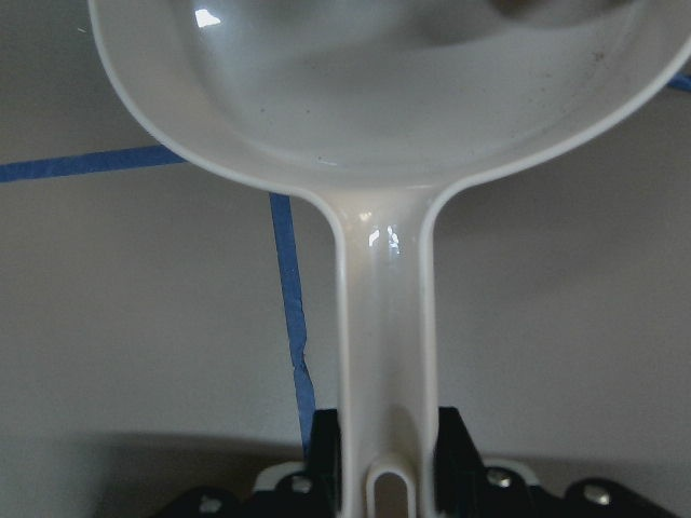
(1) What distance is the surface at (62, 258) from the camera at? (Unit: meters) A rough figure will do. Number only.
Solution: 0.28
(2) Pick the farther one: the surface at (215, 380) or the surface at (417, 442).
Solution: surface at (215, 380)
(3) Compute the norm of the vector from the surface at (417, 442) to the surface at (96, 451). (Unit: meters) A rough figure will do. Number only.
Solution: 0.24
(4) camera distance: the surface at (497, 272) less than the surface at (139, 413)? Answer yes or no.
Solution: Yes.
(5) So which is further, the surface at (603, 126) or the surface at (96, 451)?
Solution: surface at (96, 451)
